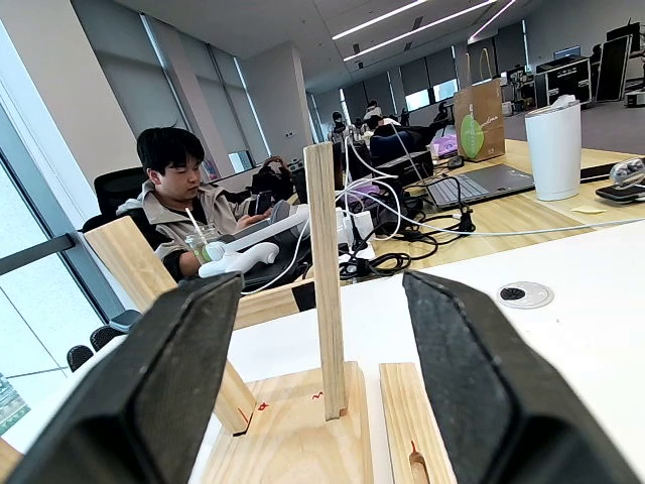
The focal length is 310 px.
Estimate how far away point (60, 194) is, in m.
1.476
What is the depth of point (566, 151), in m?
0.574
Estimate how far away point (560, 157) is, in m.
0.580
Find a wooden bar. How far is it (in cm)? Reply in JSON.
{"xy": [318, 158], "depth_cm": 20.6}
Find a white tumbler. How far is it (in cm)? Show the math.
Pixel: (554, 133)
Edges: (552, 105), (556, 199)
Span in pixels = √((556 - 552)² + (199 - 105)²) = 94 px
Physical span ≈ 17.5 cm
Depth = focal length × physical span / span in pixels = 310 × 17.5 / 94 = 57.7 cm
